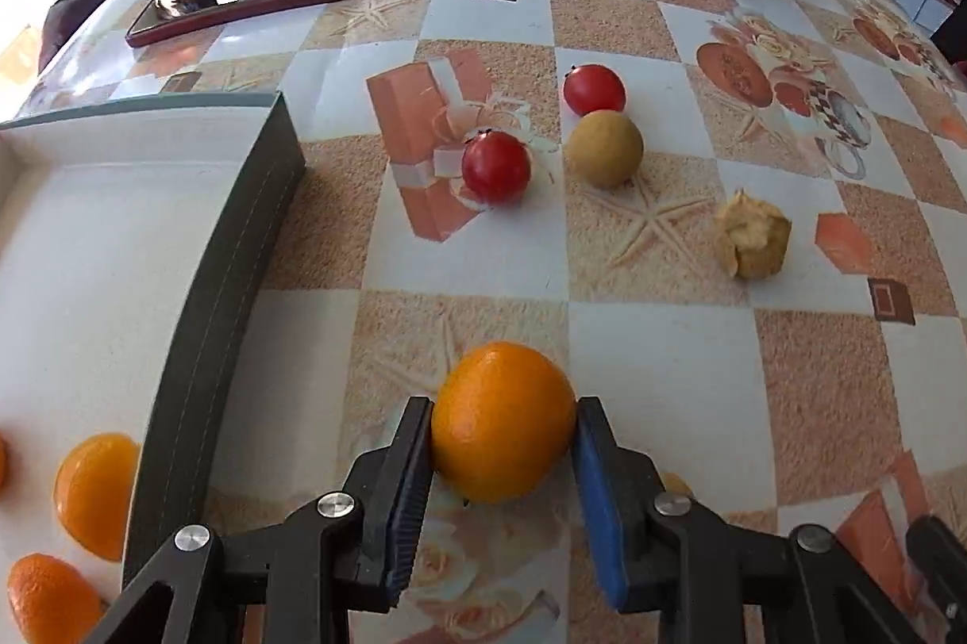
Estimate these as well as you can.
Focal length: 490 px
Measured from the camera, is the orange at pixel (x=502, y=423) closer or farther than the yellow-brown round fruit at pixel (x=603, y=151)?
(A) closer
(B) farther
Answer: A
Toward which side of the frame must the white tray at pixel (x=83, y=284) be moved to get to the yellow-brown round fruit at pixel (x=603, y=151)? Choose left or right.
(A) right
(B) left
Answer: A
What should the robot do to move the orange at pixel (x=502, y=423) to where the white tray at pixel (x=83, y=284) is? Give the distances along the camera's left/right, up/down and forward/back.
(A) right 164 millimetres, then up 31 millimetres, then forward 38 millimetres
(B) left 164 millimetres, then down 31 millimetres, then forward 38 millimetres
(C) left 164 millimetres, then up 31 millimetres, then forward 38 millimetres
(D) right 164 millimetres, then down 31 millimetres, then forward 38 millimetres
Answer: C
